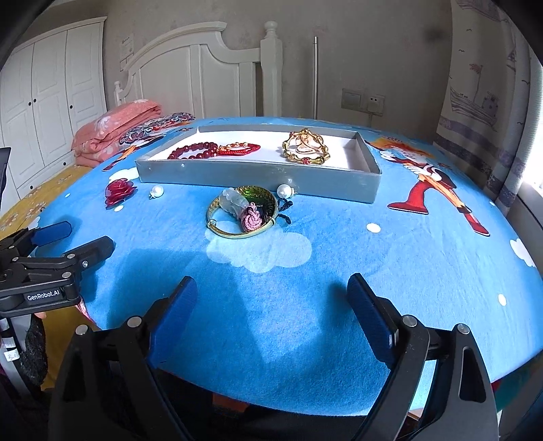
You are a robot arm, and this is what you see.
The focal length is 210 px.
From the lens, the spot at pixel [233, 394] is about 2.8 inches away.
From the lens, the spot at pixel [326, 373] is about 3.1 inches away.
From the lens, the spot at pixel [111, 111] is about 34.1 inches away.
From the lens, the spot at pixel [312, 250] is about 5.7 inches away.
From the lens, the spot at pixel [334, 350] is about 3.5 inches away.
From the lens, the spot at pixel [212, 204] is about 7.1 inches away.
